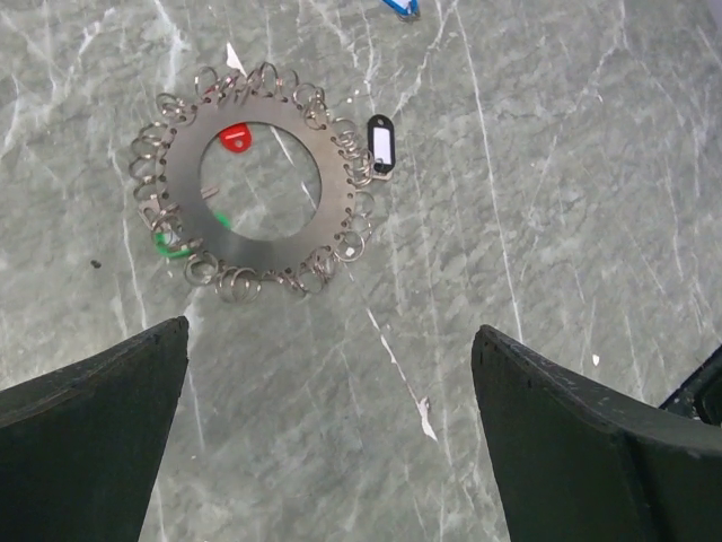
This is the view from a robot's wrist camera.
**Figure out whether the point at (x=416, y=31) or the point at (x=656, y=117) is nearer the camera.**
The point at (x=416, y=31).

**From the camera, how far is the point at (x=327, y=182)?**
About 35.8 cm.

**Judging from the image, how far is the point at (x=416, y=31) from the point at (x=656, y=117)?**
About 29.3 cm.

**Is the distance from the camera to the point at (x=163, y=253) smaller than the distance from the camera to the point at (x=359, y=132)? Answer yes or no.**
Yes.

**Is the point at (x=367, y=471) more than 57 cm from where the picture was taken? Answer yes or no.**
No.

**depth from camera for the point at (x=15, y=69)**
About 29.4 cm.

